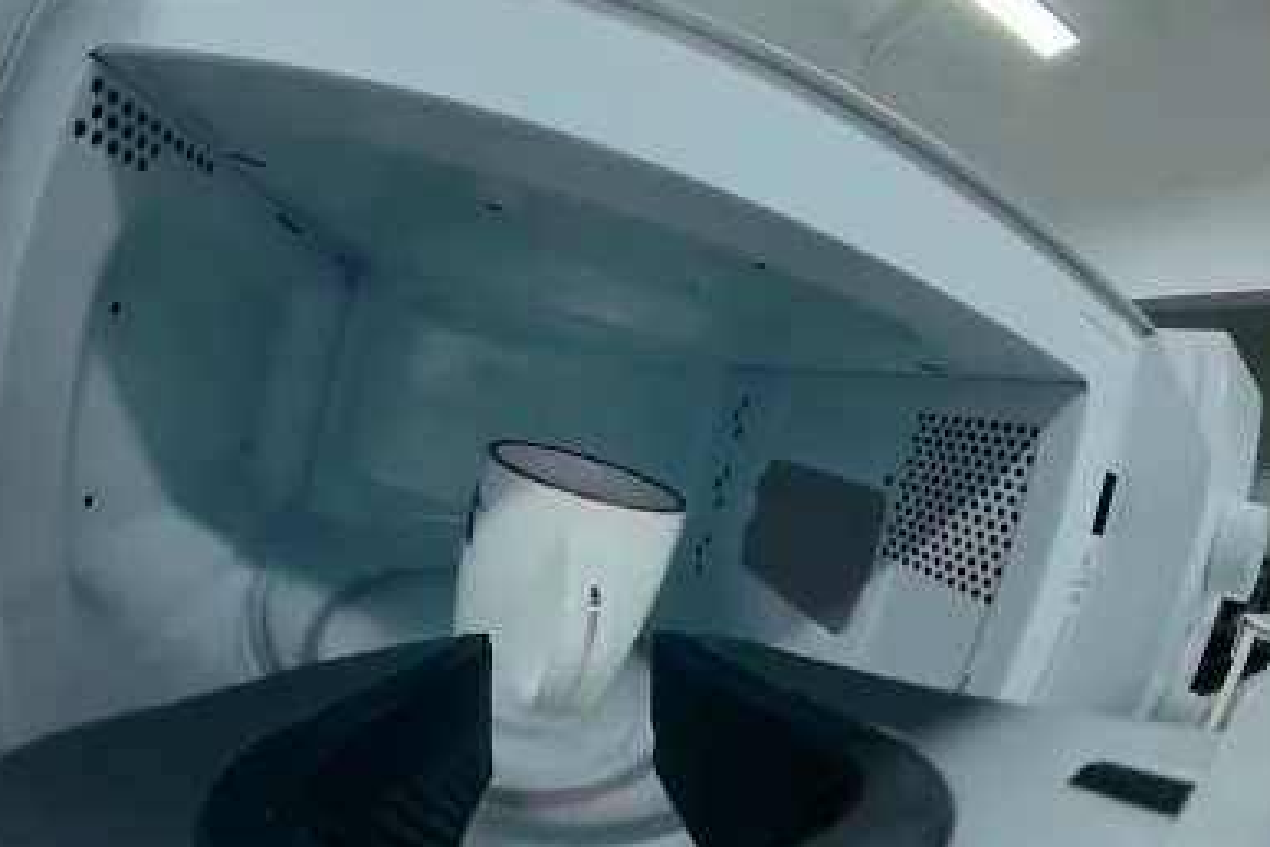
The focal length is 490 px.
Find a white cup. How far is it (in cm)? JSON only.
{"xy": [572, 582], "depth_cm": 14.5}
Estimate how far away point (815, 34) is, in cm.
280.9
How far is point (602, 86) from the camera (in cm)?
8.3
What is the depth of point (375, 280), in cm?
31.6
